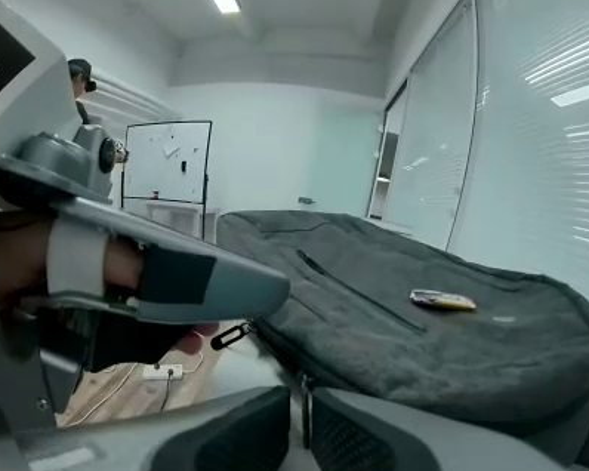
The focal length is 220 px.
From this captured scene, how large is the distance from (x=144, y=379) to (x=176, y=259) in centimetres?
119.9

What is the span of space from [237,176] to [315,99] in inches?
57.19

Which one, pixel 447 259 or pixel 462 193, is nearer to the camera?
pixel 447 259

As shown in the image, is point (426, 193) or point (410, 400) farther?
point (426, 193)

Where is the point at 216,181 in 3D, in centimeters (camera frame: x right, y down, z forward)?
(-108.4, -77.8, 309.5)

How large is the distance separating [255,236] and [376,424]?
236 mm

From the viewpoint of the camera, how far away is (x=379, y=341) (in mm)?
128

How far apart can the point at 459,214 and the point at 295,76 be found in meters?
2.939

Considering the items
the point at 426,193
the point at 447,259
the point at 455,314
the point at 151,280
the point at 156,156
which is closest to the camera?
the point at 151,280

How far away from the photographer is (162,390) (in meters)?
0.776

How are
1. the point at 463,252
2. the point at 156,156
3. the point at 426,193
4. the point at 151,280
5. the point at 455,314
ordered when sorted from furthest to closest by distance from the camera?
1. the point at 156,156
2. the point at 426,193
3. the point at 463,252
4. the point at 455,314
5. the point at 151,280

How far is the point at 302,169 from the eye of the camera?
2929 mm

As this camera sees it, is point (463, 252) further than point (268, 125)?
No

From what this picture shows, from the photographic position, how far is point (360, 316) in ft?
0.537

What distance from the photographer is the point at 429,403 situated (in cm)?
6.8

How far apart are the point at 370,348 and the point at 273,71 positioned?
3607mm

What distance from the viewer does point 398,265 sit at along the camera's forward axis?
0.293 meters

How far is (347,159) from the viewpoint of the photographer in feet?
9.282

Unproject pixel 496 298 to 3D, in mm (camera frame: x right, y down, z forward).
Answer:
(236, 63, 196)

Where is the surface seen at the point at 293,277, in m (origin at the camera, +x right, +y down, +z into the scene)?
(-0.001, 0.040, 0.212)

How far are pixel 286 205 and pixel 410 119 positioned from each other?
1803 millimetres

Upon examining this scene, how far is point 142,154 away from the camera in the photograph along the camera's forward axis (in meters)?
2.495

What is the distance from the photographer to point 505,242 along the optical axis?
0.551 metres
